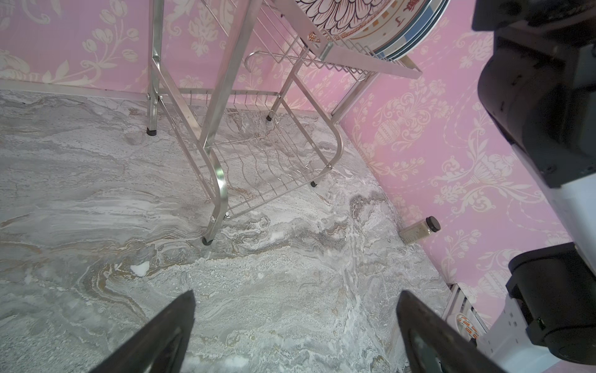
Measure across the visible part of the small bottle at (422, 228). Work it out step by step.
Physical size ≈ 11.1 cm
Edge pixels: (402, 239), (437, 221)
Size in pixels = √((437 - 402)² + (239 - 221)²) = 39 px
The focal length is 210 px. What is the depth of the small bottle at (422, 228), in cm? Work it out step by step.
Depth = focal length × physical size / size in pixels = 210 × 11.1 / 39 = 59.8 cm
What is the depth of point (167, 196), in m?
0.357
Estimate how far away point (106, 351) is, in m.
0.235
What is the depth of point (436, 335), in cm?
7.0
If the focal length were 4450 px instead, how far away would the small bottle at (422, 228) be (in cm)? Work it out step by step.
Depth = focal length × physical size / size in pixels = 4450 × 11.1 / 39 = 1266.5 cm
